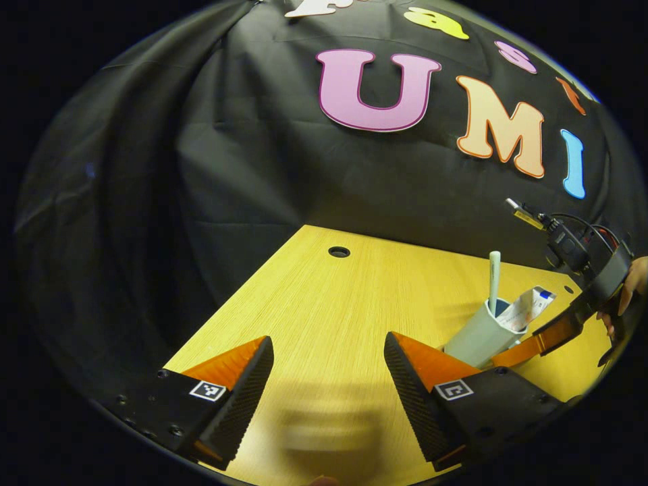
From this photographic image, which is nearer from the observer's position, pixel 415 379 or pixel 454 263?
pixel 415 379

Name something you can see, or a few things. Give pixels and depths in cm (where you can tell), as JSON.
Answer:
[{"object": "bare wooden desk", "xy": [331, 304], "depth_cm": 34.7}, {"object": "cup", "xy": [479, 336]}, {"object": "toothbrush", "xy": [494, 277]}]

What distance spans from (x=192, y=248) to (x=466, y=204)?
89.3 centimetres

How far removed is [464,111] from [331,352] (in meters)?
0.667

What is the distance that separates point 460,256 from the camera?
566 mm

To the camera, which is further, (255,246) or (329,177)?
(255,246)

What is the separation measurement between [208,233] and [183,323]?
410 millimetres

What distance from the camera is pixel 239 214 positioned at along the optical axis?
2.028 ft

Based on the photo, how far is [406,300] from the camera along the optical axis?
370 millimetres

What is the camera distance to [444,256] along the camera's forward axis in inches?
22.11

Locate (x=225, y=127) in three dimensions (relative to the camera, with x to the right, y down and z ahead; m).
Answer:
(-0.285, -0.377, 0.489)

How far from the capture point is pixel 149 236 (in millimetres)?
493

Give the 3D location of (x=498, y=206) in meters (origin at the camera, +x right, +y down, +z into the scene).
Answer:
(0.508, -0.125, 0.471)

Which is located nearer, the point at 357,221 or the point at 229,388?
the point at 229,388

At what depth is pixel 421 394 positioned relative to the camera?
0.066 metres

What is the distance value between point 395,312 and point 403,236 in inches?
12.90

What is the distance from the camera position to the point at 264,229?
0.642 meters

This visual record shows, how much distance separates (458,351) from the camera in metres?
0.208
